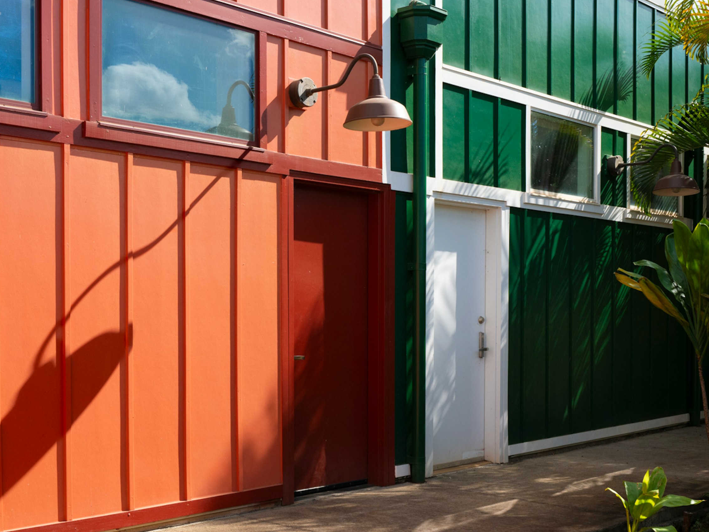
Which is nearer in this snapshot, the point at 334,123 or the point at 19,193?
the point at 19,193

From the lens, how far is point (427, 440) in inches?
308

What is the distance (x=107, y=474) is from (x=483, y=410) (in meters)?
4.17

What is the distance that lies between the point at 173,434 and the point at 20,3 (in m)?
2.86

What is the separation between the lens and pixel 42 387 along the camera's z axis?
5152 millimetres

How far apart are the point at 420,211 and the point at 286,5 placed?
211cm

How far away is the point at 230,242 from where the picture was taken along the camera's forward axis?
6295 mm

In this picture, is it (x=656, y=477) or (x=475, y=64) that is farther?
(x=475, y=64)

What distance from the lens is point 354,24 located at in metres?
7.31

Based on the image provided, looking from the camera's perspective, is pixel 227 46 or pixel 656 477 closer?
pixel 656 477

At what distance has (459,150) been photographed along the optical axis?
8353mm

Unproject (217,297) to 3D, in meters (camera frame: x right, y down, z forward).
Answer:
(-0.95, 0.22, 6.18)

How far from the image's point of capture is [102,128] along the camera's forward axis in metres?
5.41

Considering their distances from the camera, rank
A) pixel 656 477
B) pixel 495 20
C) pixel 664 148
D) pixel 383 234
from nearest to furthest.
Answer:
1. pixel 656 477
2. pixel 383 234
3. pixel 495 20
4. pixel 664 148

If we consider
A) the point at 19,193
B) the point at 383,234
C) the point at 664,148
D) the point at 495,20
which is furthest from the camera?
the point at 664,148

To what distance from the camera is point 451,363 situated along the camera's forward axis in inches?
325

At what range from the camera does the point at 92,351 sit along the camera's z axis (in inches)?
214

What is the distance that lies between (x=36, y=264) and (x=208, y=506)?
6.85 feet

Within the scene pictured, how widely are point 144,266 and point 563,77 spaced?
5.76 m

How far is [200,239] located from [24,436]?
1.76 meters

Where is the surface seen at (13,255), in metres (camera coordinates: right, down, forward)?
(-1.96, -0.06, 5.04)

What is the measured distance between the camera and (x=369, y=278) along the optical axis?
750cm

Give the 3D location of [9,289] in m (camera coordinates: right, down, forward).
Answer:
(-1.97, 0.14, 5.02)
